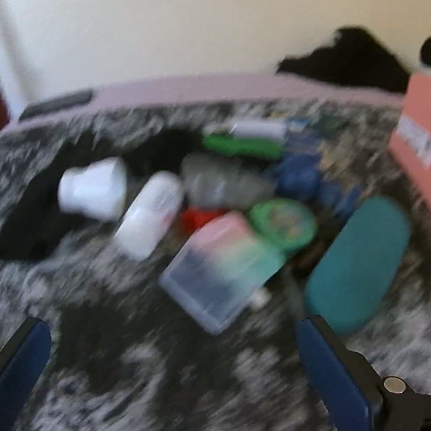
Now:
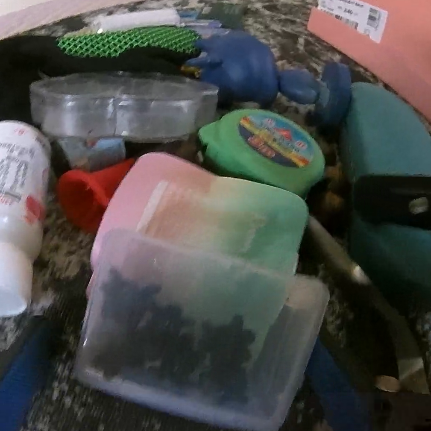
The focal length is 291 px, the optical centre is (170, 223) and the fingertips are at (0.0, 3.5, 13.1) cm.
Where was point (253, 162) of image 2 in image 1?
[269, 230]
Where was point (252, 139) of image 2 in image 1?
[274, 218]
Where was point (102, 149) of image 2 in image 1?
[206, 202]
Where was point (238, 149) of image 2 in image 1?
[265, 221]
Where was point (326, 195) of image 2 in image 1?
[305, 258]
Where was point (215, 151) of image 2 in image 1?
[255, 218]
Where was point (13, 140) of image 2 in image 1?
[169, 184]
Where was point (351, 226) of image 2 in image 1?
[308, 277]
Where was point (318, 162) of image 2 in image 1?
[304, 240]
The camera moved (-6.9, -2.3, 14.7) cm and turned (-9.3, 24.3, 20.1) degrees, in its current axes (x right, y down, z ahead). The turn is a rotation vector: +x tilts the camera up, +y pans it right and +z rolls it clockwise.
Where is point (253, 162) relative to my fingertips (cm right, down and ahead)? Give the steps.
Match in image 1: (269, 230)
Lens distortion: small
With the camera's turn undone = (269, 230) rotated by (9.3, -24.3, -20.1) degrees = (133, 171)
Disparity in x = 133 − 253 = -120 px
Pixels from centre = 133 − 170 = -37 px
Depth = (focal length × move right − pixels from centre × move ahead) ÷ disparity = (291 × (-6.9) − (-37) × 14.7) ÷ (-120) = (-2007.9 − (-543.9)) ÷ (-120) = -1464 ÷ (-120) = 12.2 cm
Right of the camera ≈ 3.6 cm
Down from the camera ≈ -2.7 cm
From the fingertips = (right, down, depth) − fingertips = (3.6, -2.7, 12.2) − (0.0, 3.5, 13.1) = (3.6, -6.2, -0.9) cm
Between the fingers? no
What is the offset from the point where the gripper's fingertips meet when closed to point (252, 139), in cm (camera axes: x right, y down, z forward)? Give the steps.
Match in image 1: (274, 218)
Lens distortion: small
With the camera's turn undone = (274, 218) rotated by (9.3, -24.3, -20.1) degrees = (133, 159)
Disparity in x = 133 − 252 = -119 px
Pixels from centre = 133 − 170 = -37 px
Depth = (focal length × move right − pixels from centre × move ahead) ÷ disparity = (291 × (-6.9) − (-37) × 14.7) ÷ (-119) = (-2007.9 − (-543.9)) ÷ (-119) = -1464 ÷ (-119) = 12.3 cm
Right of the camera ≈ 3.7 cm
Down from the camera ≈ -3.8 cm
From the fingertips = (right, down, depth) − fingertips = (3.7, -3.8, 12.3) − (0.0, 3.5, 13.1) = (3.7, -7.3, -0.8) cm
Between the fingers? no
